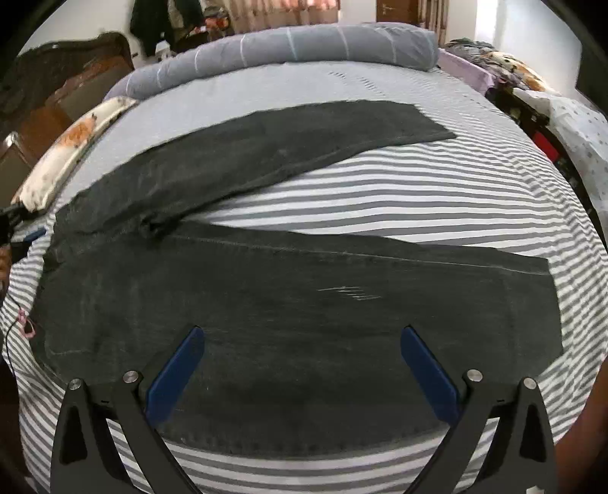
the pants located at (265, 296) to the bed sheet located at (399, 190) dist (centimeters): 19.7
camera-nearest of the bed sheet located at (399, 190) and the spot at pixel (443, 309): spot at pixel (443, 309)
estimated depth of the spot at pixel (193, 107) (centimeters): 46.4
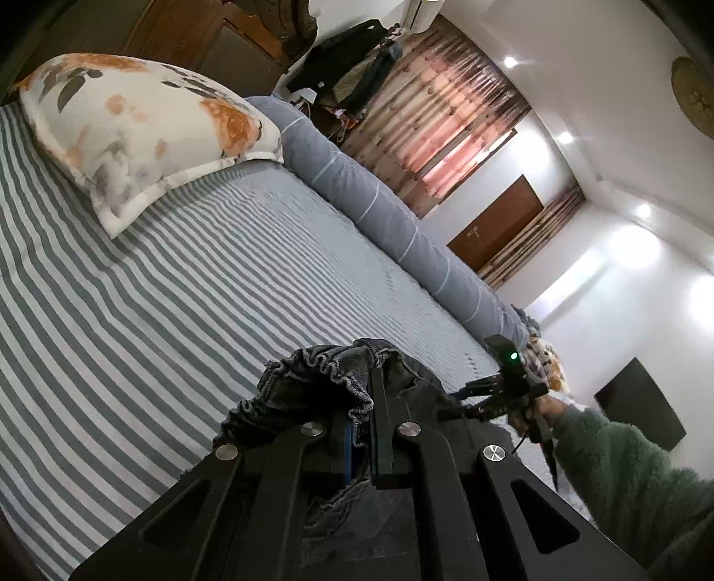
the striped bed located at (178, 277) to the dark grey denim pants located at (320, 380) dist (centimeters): 20.9
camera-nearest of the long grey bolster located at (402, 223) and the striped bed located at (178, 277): striped bed
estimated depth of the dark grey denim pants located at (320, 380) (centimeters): 10.6
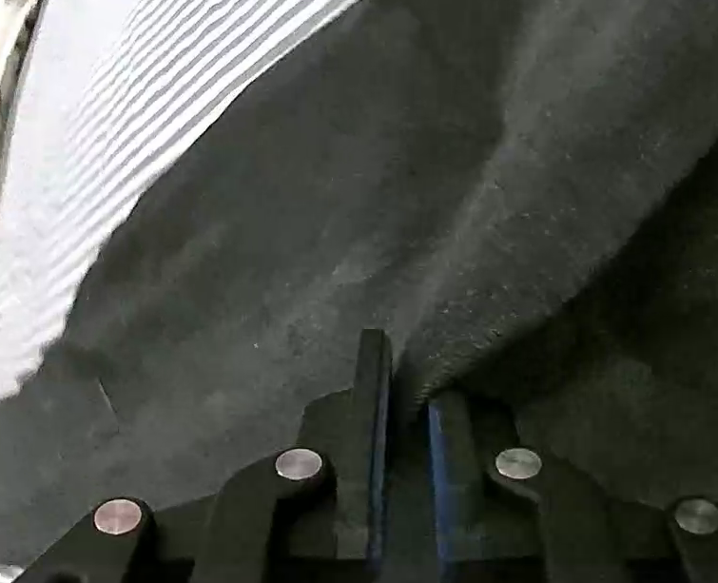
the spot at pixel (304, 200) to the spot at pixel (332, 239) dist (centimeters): 2.1
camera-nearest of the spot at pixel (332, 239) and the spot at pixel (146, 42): spot at pixel (332, 239)
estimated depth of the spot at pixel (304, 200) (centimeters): 21.7
